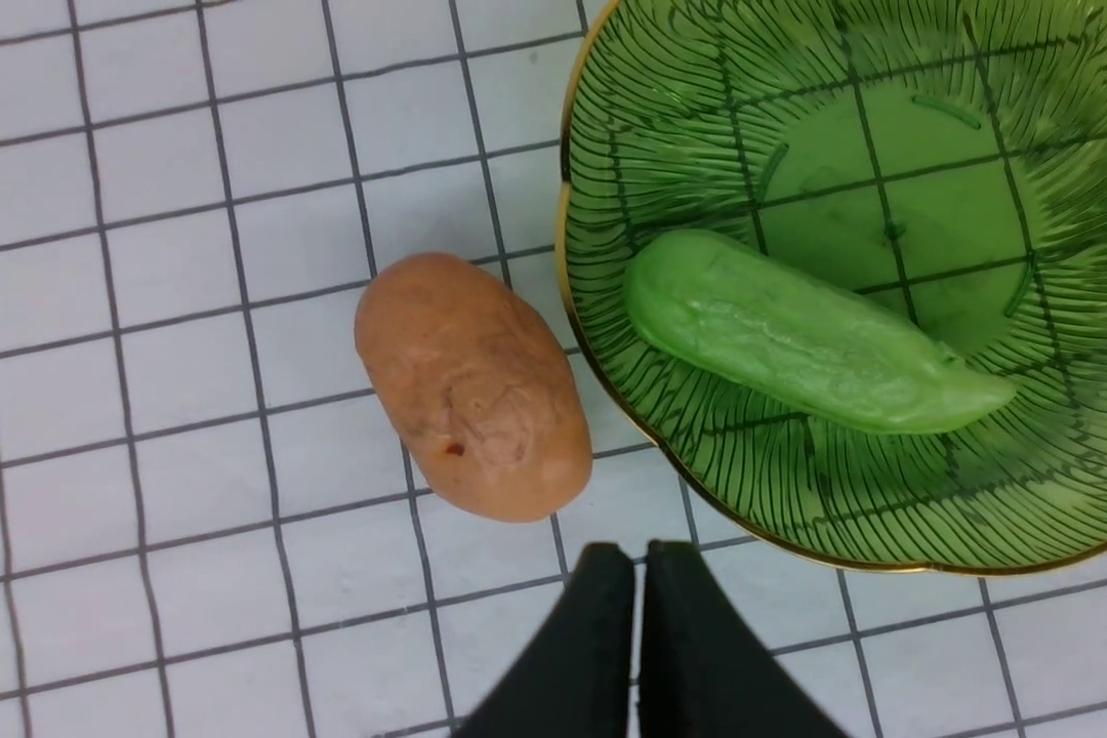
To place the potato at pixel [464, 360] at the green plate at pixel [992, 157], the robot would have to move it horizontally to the right in the image.
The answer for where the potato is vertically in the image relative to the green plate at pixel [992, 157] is down.
